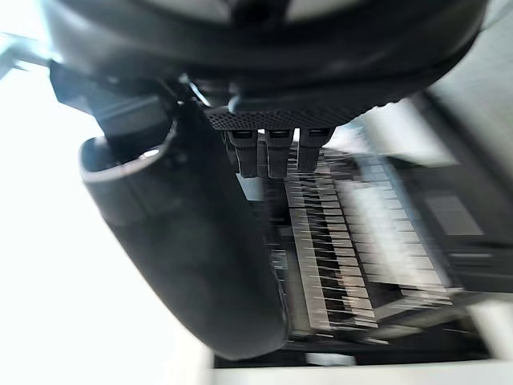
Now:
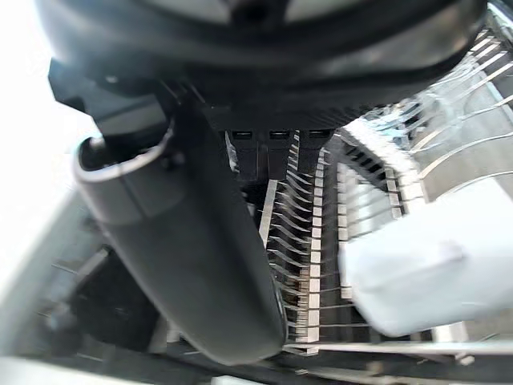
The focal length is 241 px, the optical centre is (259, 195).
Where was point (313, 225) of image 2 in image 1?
[345, 229]
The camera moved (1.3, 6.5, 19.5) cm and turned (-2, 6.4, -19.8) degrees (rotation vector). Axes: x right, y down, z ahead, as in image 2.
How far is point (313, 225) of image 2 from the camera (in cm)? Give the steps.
Match in image 1: (345, 229)
Lens distortion: small
With the camera's turn undone = (345, 229) rotated by (2, -6.4, 19.8) degrees = (301, 241)
Disparity in y = 241 - 225 = 16 px
Pixels from centre = 241 - 195 = 46 px
Depth = (focal length * move down - pixels from centre * move ahead) / disparity = (241 * 6.5 - 46 * 19.5) / 16 = (1566.5 - 897) / 16 = 669.5 / 16 = 41.8 cm
